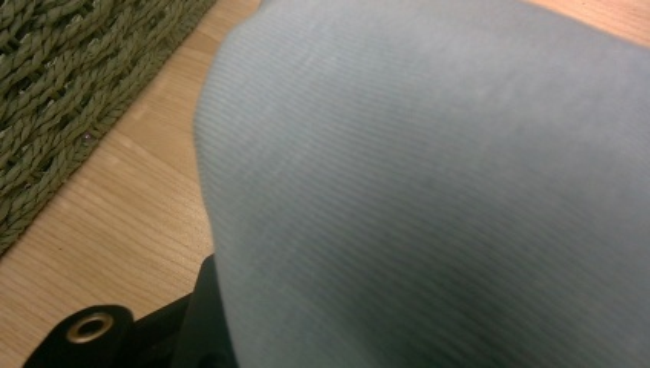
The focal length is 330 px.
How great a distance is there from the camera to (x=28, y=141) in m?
0.110

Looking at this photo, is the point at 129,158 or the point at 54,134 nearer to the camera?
the point at 54,134

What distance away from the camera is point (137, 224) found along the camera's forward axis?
130mm

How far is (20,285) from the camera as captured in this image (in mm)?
120

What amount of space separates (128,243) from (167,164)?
0.114 feet

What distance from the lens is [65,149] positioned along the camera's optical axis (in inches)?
4.90

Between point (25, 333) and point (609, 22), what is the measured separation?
0.314 metres

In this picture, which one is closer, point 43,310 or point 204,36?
point 43,310

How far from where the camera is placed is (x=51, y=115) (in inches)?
4.42

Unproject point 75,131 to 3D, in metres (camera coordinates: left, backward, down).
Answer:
(0.094, -0.125, -0.020)

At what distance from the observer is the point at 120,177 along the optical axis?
13.6cm

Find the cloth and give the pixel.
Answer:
(460, 190)

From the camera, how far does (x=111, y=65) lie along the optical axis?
0.126 m

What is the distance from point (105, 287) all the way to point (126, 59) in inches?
3.46

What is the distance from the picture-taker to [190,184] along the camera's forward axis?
138mm

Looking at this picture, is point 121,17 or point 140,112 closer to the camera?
point 121,17

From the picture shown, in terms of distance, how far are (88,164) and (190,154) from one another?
0.041 metres

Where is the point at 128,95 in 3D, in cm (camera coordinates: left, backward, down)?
(8.4, -14.1, -3.7)
